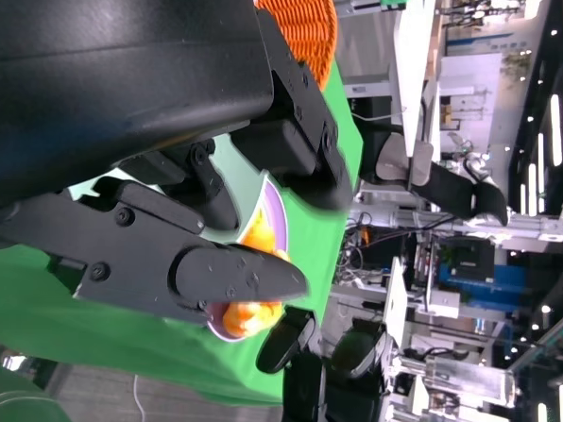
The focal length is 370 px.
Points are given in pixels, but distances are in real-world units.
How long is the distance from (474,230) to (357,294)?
117.4 centimetres

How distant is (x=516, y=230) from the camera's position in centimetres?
236.3

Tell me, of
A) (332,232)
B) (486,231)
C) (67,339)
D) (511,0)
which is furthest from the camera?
(511,0)

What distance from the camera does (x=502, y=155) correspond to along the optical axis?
5.244 metres

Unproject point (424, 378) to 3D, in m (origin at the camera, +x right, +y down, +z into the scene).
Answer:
(0.592, 0.691, 1.511)

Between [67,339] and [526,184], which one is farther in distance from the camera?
[526,184]

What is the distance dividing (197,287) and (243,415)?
6.611 ft

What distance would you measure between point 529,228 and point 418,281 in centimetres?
125.5

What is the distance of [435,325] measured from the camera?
5635 mm

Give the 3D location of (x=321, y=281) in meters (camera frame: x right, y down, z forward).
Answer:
(0.081, 0.143, 0.749)

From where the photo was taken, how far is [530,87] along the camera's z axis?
494.1cm

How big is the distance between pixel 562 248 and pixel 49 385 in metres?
6.118

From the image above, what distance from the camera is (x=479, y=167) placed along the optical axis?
2.196 meters

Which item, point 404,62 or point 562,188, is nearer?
point 404,62

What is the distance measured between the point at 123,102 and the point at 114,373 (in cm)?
127.2

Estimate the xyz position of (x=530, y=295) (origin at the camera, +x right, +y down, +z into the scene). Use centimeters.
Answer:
(359.0, 121.3, 525.4)

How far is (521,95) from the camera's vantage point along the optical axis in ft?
16.246

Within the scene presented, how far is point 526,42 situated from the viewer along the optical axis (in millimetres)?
4594

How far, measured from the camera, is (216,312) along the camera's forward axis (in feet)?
1.347

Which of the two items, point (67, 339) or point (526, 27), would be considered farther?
point (526, 27)

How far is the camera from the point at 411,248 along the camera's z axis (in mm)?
3343

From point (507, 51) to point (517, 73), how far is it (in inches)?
12.71

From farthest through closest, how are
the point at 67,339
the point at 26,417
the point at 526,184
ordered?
the point at 526,184, the point at 67,339, the point at 26,417
